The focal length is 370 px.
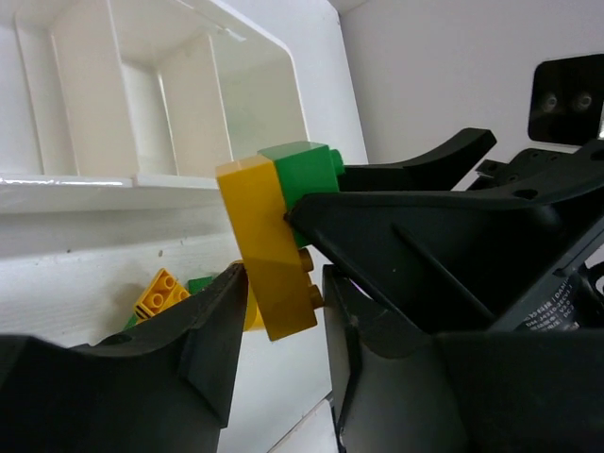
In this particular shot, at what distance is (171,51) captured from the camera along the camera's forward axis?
0.301 m

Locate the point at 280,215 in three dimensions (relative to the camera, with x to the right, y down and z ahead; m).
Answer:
(-0.008, -0.006, 0.128)

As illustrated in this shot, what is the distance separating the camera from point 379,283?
0.132 meters

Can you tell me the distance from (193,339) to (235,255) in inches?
11.75

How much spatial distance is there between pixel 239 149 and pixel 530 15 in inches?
25.33

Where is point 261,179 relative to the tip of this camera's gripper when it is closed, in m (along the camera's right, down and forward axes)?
(-0.008, -0.034, -0.026)

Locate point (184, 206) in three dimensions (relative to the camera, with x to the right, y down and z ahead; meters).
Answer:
(-0.102, -0.022, 0.315)

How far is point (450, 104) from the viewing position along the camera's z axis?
0.745 meters

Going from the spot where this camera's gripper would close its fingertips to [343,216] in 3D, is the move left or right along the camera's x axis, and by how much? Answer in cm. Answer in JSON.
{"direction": "right", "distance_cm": 1.9}

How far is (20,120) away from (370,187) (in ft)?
0.706

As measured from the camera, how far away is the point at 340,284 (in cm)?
11.8

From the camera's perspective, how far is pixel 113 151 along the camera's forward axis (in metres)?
0.221

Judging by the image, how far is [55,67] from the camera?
0.802 ft

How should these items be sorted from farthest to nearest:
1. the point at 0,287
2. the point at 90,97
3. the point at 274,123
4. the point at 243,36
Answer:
the point at 274,123 → the point at 243,36 → the point at 90,97 → the point at 0,287

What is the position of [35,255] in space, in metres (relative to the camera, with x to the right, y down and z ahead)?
(-0.161, 0.014, 0.219)

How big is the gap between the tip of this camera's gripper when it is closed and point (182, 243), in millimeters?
194

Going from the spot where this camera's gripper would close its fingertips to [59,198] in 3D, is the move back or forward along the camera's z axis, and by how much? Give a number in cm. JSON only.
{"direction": "forward", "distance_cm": 3.5}

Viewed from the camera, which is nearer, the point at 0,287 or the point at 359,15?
the point at 0,287

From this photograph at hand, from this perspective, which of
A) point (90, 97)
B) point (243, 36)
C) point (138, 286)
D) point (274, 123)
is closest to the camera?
point (90, 97)

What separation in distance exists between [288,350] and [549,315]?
0.297 meters

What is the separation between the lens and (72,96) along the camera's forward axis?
24.0 centimetres

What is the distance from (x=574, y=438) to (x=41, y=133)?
0.286 meters

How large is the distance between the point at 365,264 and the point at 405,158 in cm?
71.5

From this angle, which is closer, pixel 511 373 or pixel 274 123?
pixel 511 373

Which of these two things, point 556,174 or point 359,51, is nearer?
point 556,174

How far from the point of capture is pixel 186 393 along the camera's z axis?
0.233ft

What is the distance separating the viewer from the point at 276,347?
15.78 inches
